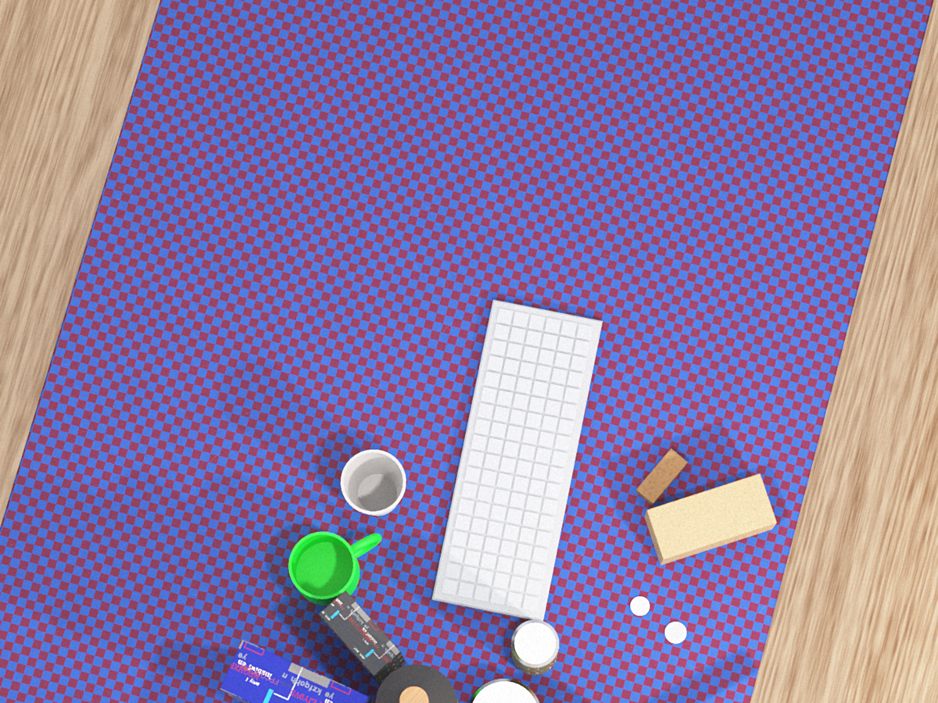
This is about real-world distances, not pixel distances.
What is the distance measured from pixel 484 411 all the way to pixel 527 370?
2.72 inches

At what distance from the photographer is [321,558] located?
3.617 m

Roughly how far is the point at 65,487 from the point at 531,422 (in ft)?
1.795

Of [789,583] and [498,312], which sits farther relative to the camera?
[789,583]

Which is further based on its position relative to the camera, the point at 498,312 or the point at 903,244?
the point at 903,244

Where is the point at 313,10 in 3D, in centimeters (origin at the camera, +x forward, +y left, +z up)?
(373.3, 18.6, 40.7)

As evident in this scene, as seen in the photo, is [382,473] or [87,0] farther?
[87,0]

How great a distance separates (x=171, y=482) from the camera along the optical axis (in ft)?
11.940

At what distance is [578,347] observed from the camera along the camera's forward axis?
364.2 cm

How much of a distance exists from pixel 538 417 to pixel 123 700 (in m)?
0.579

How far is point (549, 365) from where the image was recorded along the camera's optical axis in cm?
364.2

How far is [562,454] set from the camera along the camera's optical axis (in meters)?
3.621

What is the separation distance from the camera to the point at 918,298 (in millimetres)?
4419

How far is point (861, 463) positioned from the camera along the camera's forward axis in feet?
14.372

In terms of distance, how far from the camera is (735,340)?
3658 mm

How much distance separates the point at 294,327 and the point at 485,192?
0.276 meters

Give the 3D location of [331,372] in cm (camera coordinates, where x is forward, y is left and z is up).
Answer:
(365.8, 16.1, -2.5)
